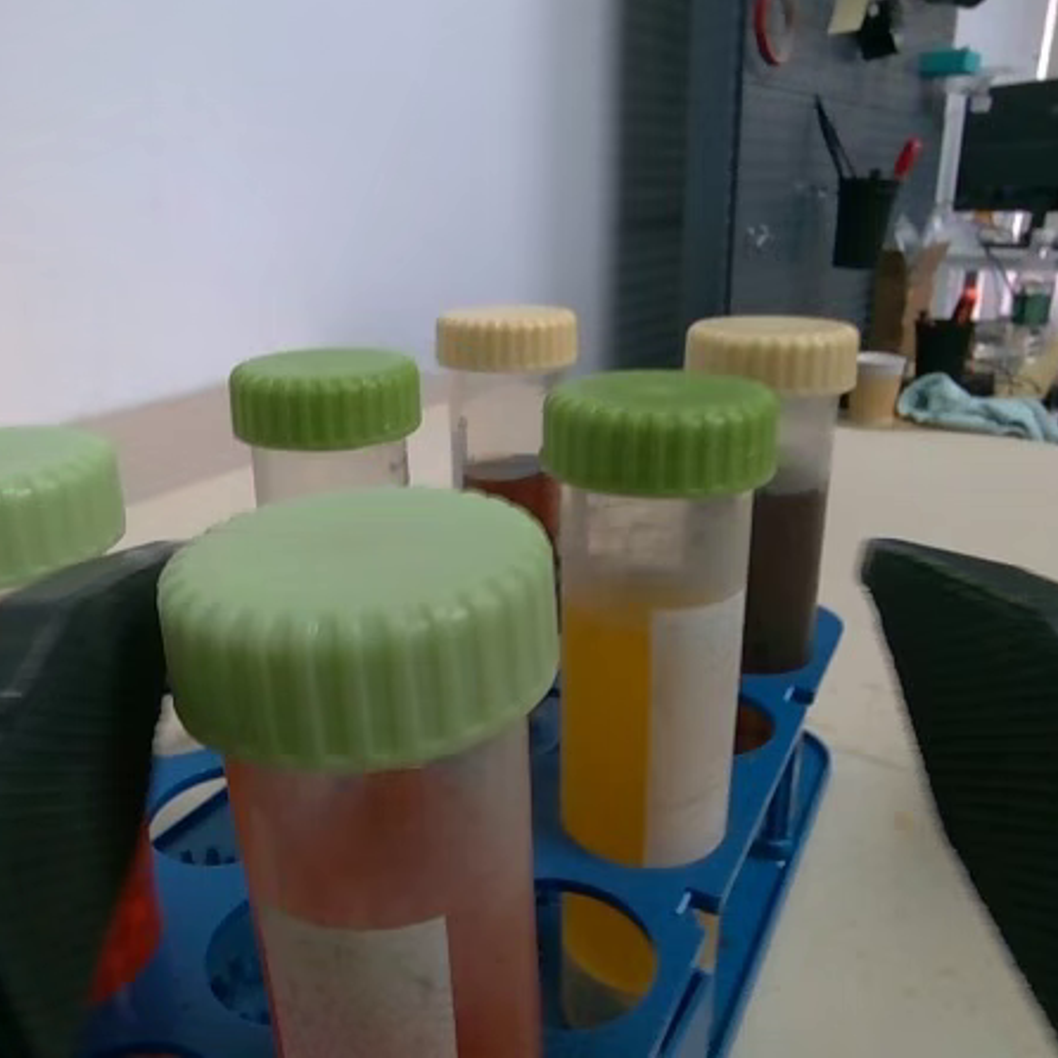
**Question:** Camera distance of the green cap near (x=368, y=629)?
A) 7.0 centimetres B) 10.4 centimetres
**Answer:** A) 7.0 centimetres

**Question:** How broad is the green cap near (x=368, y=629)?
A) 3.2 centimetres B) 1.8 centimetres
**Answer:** A) 3.2 centimetres

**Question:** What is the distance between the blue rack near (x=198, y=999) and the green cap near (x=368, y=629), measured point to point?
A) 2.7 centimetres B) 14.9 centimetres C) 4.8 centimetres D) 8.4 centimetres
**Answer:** D) 8.4 centimetres

